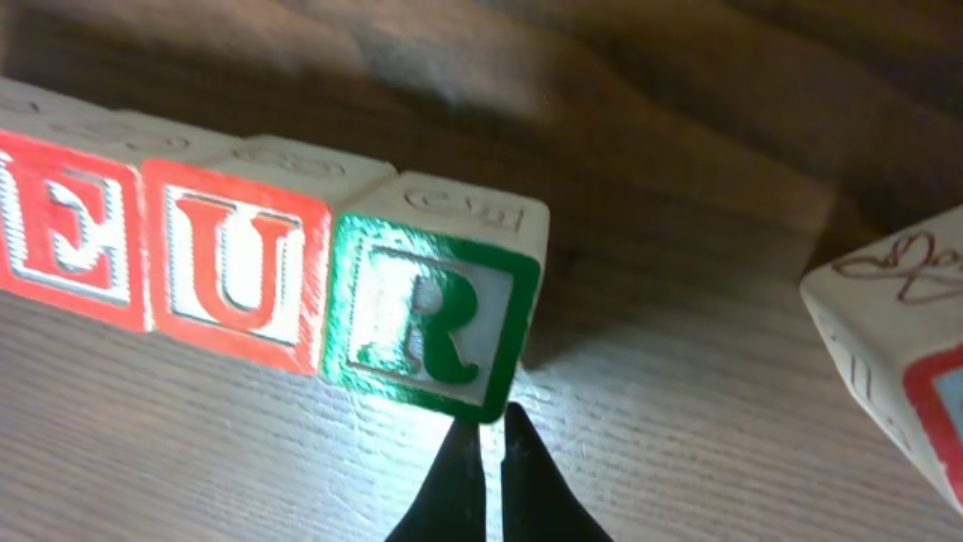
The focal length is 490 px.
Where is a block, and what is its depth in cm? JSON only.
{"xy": [440, 240], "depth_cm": 6.7}
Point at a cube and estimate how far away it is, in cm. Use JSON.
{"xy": [884, 295], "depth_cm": 7.4}
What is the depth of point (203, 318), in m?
0.078
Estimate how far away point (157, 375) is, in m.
0.127
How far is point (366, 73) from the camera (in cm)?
9.0
